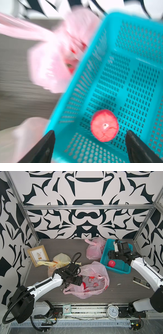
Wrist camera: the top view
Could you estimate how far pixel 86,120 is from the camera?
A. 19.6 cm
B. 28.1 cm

B

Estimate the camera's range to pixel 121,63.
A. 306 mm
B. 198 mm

A

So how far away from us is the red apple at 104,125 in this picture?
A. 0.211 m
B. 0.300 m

A

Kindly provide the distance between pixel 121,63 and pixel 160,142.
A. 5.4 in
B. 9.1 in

B

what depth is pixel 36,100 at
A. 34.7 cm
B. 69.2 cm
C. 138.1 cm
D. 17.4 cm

A

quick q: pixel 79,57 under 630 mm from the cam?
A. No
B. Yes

B

